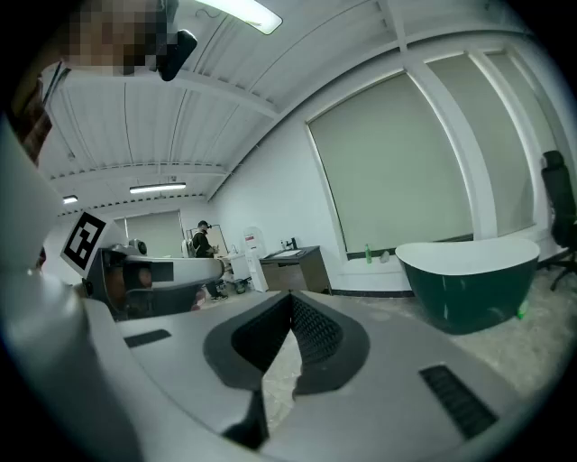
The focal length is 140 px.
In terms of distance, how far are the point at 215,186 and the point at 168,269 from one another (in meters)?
4.469

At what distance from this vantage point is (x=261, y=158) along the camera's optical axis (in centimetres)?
240.1

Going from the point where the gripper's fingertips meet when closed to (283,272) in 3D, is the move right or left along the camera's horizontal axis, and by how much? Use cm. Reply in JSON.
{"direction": "left", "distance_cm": 8.4}

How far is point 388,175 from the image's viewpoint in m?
1.318

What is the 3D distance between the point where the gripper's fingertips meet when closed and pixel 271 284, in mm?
2018

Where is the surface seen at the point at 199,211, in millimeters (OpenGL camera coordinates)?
(-3142, 537, -4212)

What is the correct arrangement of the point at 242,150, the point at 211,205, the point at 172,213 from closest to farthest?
the point at 242,150, the point at 172,213, the point at 211,205

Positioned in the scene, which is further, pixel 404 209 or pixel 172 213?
pixel 172 213

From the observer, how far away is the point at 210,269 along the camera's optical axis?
13.1 cm

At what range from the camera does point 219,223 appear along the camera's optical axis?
4.244 m

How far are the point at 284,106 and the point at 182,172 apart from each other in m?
2.407

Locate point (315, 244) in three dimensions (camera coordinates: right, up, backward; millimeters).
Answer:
(358, -239, -1905)

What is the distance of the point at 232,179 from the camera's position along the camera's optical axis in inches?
128.07

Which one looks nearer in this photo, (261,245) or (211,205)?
(261,245)

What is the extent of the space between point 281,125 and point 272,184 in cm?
101.1

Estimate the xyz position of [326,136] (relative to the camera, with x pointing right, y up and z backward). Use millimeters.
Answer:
(513, 1284, -1706)

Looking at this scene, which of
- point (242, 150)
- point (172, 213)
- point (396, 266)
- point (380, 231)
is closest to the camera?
point (396, 266)

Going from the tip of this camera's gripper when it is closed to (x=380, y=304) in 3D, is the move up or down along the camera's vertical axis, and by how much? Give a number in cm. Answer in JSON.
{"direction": "down", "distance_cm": 83.3}

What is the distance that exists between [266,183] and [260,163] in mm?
445

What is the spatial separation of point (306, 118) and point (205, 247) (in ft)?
9.549

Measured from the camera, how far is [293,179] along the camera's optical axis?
198.9 centimetres

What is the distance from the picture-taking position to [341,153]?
163.0 cm

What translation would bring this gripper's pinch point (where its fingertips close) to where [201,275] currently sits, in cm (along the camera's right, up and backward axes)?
(-8.5, 0.3, -1.5)

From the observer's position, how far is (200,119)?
154.4 centimetres

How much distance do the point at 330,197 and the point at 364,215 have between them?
20.14 inches

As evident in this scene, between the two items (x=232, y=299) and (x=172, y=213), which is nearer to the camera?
(x=232, y=299)

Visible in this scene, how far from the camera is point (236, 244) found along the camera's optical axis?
3.598 metres
